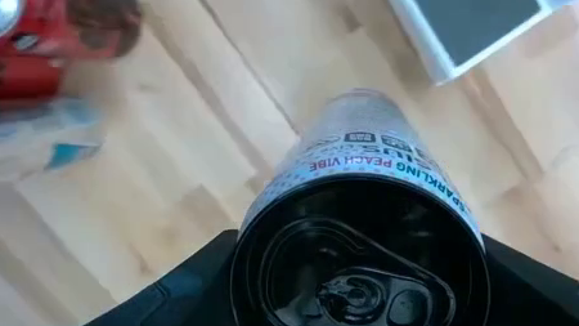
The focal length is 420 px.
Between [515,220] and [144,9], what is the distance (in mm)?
334

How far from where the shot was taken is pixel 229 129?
1.115 feet

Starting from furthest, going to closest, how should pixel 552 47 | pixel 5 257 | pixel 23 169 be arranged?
1. pixel 5 257
2. pixel 552 47
3. pixel 23 169

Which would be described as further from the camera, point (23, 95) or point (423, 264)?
point (23, 95)

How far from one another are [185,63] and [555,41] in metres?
0.28

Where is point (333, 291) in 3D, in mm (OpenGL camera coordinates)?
(10, -29, -91)

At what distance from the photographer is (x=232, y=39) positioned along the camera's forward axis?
32.6cm

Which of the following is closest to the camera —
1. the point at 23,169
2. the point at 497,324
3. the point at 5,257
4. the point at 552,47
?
the point at 497,324

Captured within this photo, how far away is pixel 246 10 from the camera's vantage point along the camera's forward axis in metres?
0.32

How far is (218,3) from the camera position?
0.32 metres

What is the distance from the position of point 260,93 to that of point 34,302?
0.928ft

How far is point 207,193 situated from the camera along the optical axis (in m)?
0.35

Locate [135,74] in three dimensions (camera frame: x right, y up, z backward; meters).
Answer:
(-0.118, 0.068, -0.339)

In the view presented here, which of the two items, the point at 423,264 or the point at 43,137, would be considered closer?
the point at 423,264

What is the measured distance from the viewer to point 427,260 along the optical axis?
0.289ft

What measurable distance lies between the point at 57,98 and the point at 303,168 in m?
0.29

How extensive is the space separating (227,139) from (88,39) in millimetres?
118

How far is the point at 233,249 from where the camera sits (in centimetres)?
9.0

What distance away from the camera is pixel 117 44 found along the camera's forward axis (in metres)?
0.31

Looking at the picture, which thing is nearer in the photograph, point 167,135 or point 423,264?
point 423,264

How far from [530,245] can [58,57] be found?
1.210 feet

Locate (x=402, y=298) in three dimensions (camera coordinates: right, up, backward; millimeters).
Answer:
(25, -30, -90)

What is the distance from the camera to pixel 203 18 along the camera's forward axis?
32.5 cm
